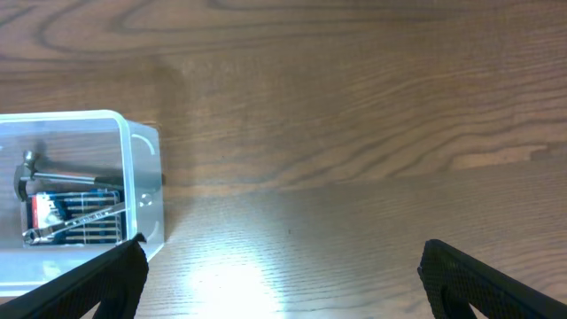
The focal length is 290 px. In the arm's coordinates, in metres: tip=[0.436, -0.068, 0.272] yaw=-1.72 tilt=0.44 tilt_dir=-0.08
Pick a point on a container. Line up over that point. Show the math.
Container: pixel (89, 143)
Where the gripper would land: (289, 186)
Gap right in the image: about -0.274 m
Gap up in the image: about 0.058 m
Image right, in the arm's axes = (cos(yaw), sin(yaw)) = (cos(-1.72), sin(-1.72)) = (-0.149, -0.989)
Image up, in the arm's axes = (-sin(yaw), cos(yaw)) = (0.989, -0.149)
Move = gap right * image right + gap up * image up = -0.274 * (-0.149, -0.989) + 0.058 * (0.989, -0.149) = (0.098, 0.262) m
New position = tip + move = (0.436, -0.068) + (0.098, 0.262) = (0.534, 0.194) m
Length of the move = sqrt(0.098^2 + 0.262^2) = 0.280 m
Lined up already (within 0.02 m)? 0.280 >= 0.02, so no
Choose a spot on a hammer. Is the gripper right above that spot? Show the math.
Hammer: pixel (27, 173)
Where the gripper would land: (289, 186)
Gap right in the image: about -0.353 m
Gap up in the image: about 0.017 m
Image right, in the arm's axes = (cos(yaw), sin(yaw)) = (cos(-1.72), sin(-1.72)) = (-0.149, -0.989)
Image up, in the arm's axes = (-sin(yaw), cos(yaw)) = (0.989, -0.149)
Move = gap right * image right + gap up * image up = -0.353 * (-0.149, -0.989) + 0.017 * (0.989, -0.149) = (0.069, 0.347) m
New position = tip + move = (0.436, -0.068) + (0.069, 0.347) = (0.505, 0.279) m
Length of the move = sqrt(0.069^2 + 0.347^2) = 0.354 m
Lined up (within 0.02 m)? 0.354 >= 0.02, so no
